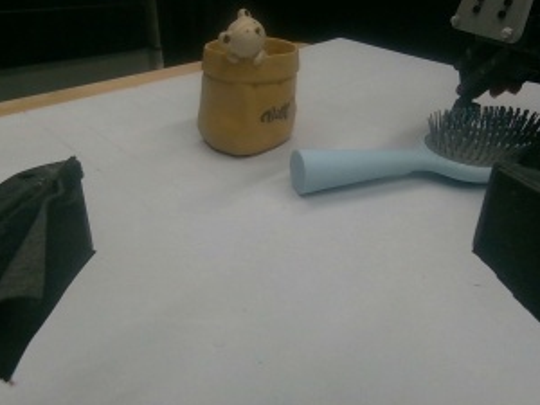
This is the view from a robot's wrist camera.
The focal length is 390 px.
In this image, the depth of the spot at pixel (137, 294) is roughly 19 centimeters.
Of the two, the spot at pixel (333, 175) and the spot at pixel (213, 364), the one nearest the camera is the spot at pixel (213, 364).
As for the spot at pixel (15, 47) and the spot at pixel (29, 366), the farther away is the spot at pixel (15, 47).
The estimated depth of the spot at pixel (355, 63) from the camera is 57 centimeters.
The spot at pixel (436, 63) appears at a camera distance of 58 centimeters.
